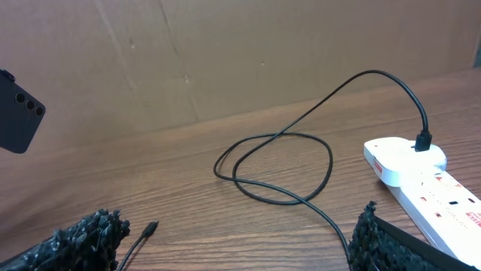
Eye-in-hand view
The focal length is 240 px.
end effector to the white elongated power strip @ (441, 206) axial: 4.9 in
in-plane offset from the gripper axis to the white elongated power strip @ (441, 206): right: 8.2 in and down: 3.9 in
